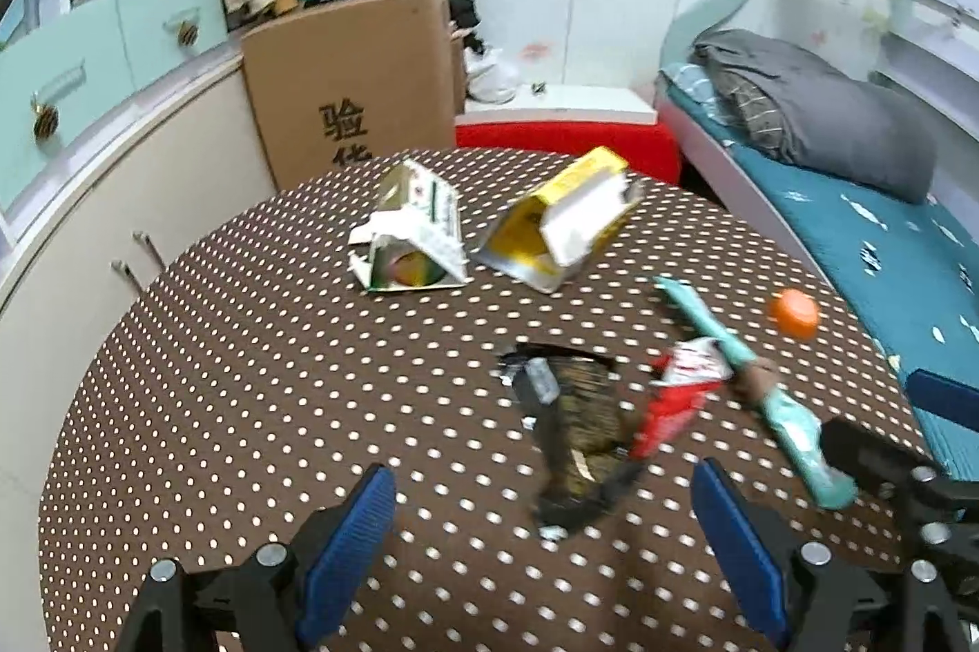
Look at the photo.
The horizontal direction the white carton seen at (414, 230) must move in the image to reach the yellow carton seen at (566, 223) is right.
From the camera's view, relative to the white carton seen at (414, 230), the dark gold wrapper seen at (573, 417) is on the right.
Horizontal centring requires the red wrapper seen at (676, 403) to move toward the left.
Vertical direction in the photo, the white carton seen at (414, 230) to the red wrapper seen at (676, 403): down.
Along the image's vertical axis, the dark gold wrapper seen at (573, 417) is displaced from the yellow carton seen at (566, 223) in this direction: down.
